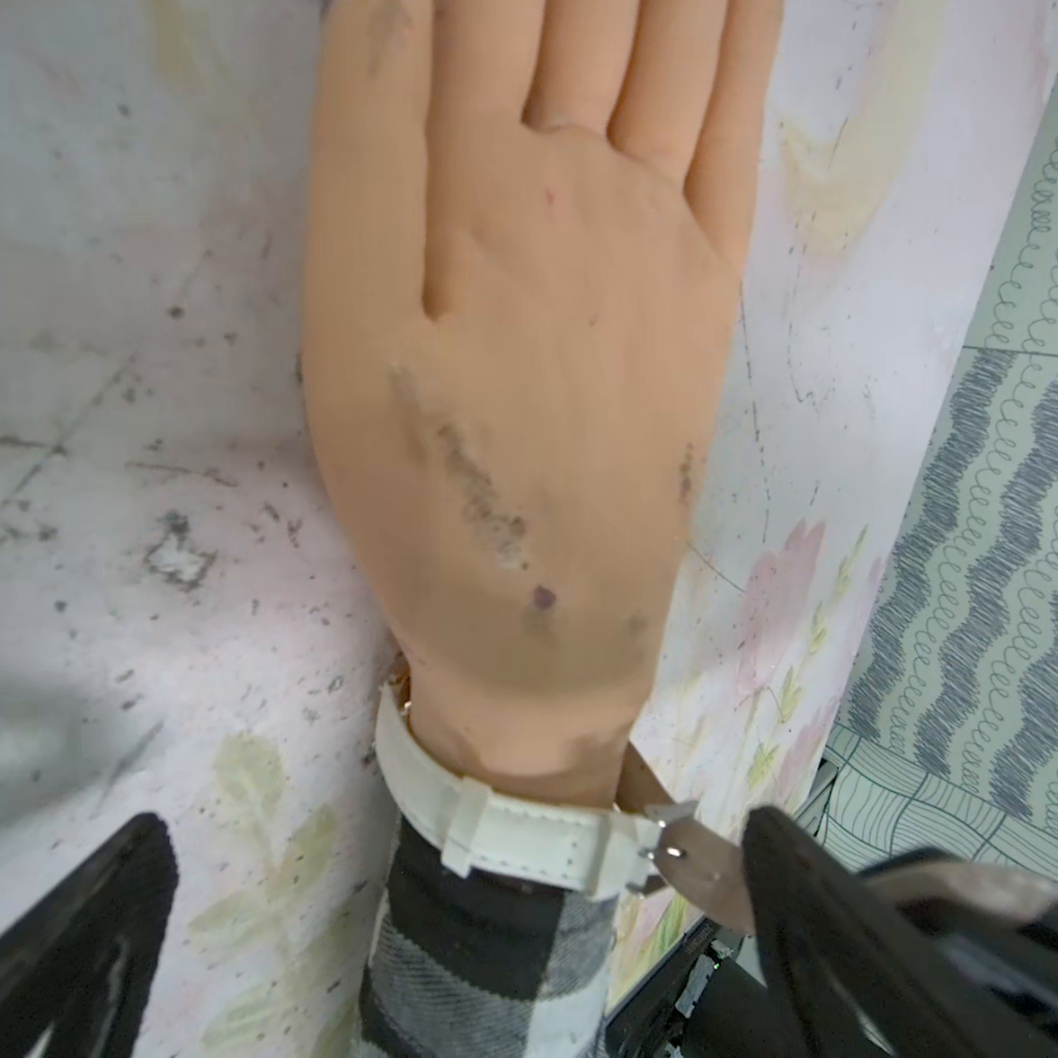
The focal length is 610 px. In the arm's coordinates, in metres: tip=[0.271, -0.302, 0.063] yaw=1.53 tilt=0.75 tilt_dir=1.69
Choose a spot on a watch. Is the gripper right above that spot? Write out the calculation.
Watch: at (525, 845)
Where the gripper would land: (309, 703)
Gap right in the picture ≈ 0.021 m
Gap up in the picture ≈ -0.018 m
Picture right, in the arm's axes = (cos(yaw), sin(yaw)) = (cos(1.53), sin(1.53)) = (0.041, 0.999)
Picture up, in the arm's axes = (-sin(yaw), cos(yaw)) = (-0.999, 0.041)
Move = gap right * picture right + gap up * picture up = 0.021 * (0.041, 0.999) + (-0.018) * (-0.999, 0.041) = (0.019, 0.020) m
Goal = tip + move = (0.271, -0.302) + (0.019, 0.020) = (0.290, -0.282) m
Length of the move = sqrt(0.019^2 + 0.020^2) = 0.028 m
Lined up (within 0.02 m)? 0.028 >= 0.02, so no
